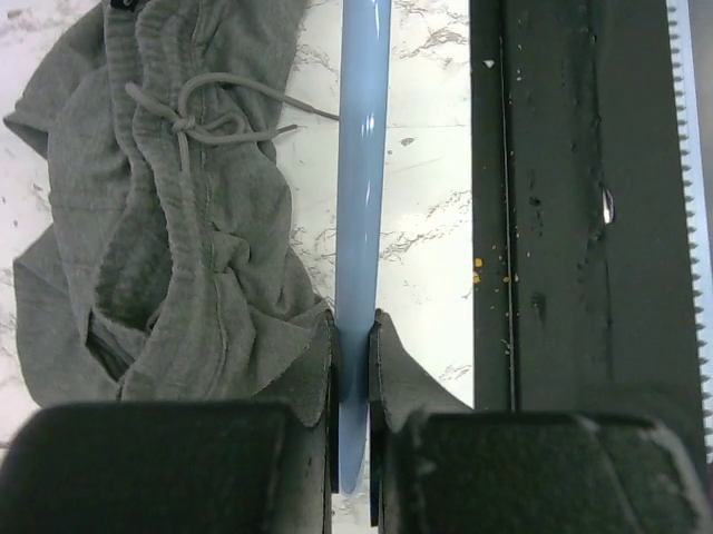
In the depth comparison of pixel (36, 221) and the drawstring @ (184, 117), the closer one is the drawstring @ (184, 117).
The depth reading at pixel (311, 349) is one hundred eight millimetres.
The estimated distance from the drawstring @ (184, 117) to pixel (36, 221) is one hundred sixty-seven millimetres.
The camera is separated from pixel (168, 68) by two hundred seventy-eight millimetres.
